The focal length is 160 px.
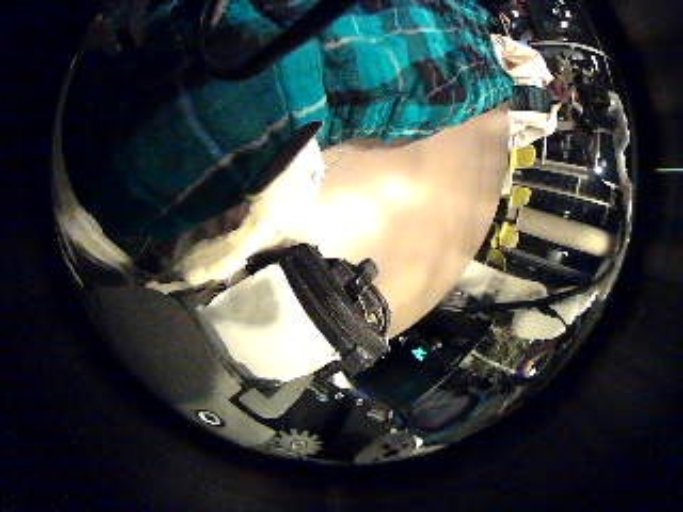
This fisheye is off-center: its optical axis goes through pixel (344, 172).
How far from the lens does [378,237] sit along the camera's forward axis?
115mm

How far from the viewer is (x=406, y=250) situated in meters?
0.136

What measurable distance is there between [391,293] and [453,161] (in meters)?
0.155

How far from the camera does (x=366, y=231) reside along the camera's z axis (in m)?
0.107

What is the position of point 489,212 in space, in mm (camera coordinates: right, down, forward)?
(334, 91, 281)

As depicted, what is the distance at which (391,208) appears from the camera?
11.6 centimetres

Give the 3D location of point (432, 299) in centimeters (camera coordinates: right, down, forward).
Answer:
(15.1, 21.8, 20.6)

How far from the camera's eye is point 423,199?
0.442 feet

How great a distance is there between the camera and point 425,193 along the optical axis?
13.5 cm

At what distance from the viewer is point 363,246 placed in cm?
10.9

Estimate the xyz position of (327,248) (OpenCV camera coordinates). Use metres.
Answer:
(-0.010, 0.047, 0.094)

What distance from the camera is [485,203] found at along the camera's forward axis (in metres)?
0.249

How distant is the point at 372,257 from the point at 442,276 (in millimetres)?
189

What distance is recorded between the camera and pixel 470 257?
10.40 inches
